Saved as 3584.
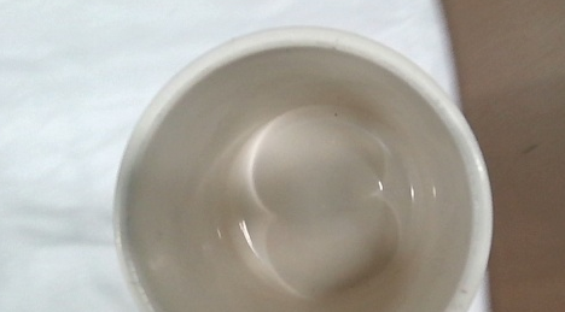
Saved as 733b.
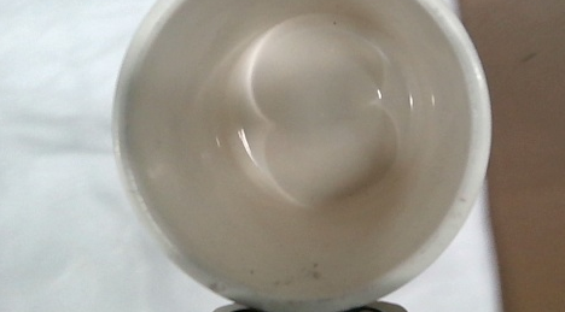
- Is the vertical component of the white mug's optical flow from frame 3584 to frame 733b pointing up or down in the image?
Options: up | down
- up
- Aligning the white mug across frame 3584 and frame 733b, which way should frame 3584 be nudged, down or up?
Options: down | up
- up
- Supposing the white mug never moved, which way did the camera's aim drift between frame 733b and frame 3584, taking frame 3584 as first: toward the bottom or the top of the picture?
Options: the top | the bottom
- the bottom
